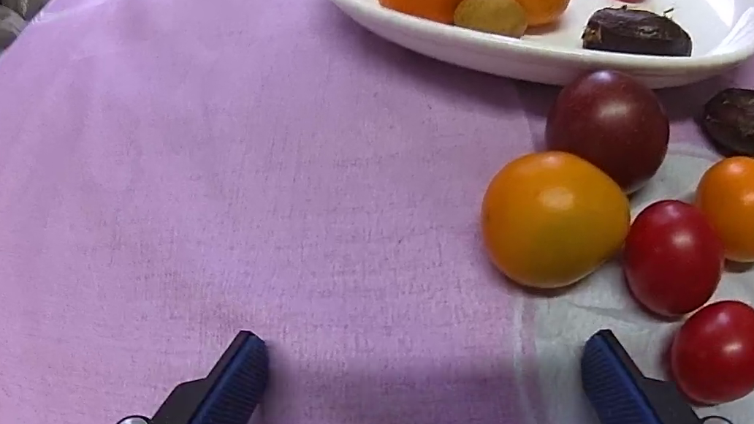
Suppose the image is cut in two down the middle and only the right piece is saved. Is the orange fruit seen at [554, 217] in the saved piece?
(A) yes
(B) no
(A)
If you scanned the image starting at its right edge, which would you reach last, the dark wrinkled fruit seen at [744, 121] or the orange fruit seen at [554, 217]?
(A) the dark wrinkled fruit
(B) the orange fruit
(B)
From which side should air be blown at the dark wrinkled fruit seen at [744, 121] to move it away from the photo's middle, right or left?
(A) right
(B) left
(B)
